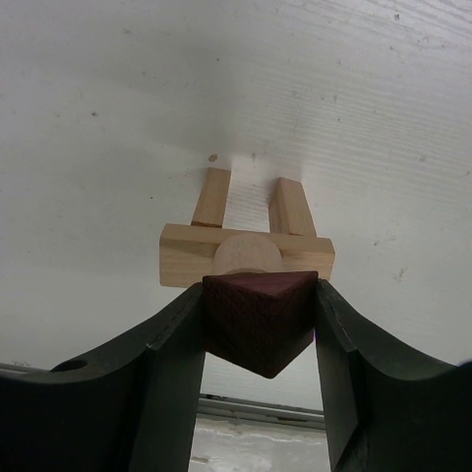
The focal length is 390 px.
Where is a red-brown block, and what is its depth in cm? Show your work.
Location: (259, 319)
Opposite edges: (259, 273), (262, 375)
Size in the image = sqrt((262 - 259)^2 + (375 - 273)^2) = 102 px
Physical size ≈ 3.4 cm
Depth = focal length * physical size / size in the image = 390 * 3.4 / 102 = 13.0 cm
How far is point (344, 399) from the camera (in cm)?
8.6
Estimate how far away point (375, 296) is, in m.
0.293
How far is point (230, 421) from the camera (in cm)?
35.7
